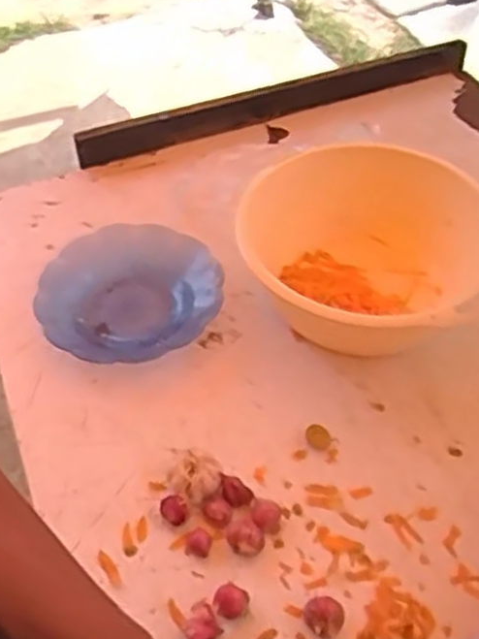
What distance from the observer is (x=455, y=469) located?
658mm

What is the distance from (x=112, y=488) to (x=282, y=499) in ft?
0.470

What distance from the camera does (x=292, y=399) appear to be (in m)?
0.700

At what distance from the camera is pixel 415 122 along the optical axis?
984 millimetres

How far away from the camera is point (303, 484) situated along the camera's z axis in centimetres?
64.7

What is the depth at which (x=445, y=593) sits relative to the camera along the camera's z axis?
58.2 centimetres

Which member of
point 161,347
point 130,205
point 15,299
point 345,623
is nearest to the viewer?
point 345,623

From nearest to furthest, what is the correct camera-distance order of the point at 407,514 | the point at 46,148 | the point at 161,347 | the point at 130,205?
the point at 407,514 < the point at 161,347 < the point at 130,205 < the point at 46,148

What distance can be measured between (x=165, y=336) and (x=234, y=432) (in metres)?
0.117

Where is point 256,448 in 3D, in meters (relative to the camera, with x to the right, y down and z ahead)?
(0.014, 0.112, 0.670)

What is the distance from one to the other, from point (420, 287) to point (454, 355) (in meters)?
0.094

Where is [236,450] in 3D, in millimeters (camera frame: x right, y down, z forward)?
(-3, 114, 668)

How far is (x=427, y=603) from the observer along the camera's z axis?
22.82 inches

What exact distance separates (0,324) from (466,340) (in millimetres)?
465

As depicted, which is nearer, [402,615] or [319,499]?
[402,615]

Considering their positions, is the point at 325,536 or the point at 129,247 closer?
the point at 325,536

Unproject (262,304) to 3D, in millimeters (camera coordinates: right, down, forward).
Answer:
(23, -15, 786)

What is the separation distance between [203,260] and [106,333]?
0.125m

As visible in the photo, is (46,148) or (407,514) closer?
(407,514)

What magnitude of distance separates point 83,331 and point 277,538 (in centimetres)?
28.6

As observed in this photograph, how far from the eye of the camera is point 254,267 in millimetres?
682

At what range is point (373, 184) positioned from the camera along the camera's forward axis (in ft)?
2.639

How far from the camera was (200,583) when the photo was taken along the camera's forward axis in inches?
23.15
